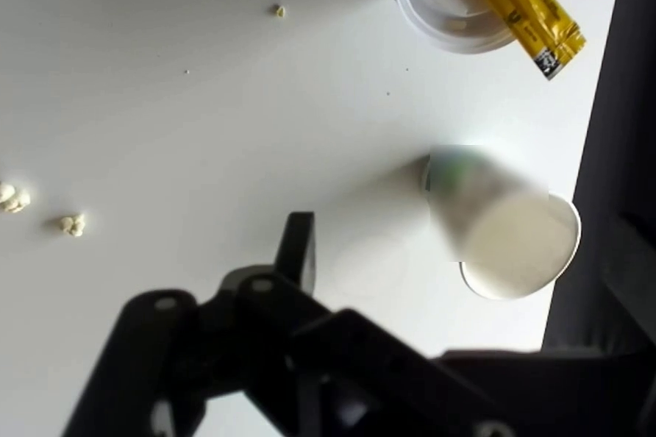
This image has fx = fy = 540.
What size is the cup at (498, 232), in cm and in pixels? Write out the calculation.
Physical size ~ 12.5 cm
Edge pixels: (422, 186), (563, 272)
Size in the image = sqrt((563 - 422)**2 + (272 - 186)**2) = 165 px
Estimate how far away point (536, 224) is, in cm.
36.8
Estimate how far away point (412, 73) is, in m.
0.409
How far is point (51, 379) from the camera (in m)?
0.441
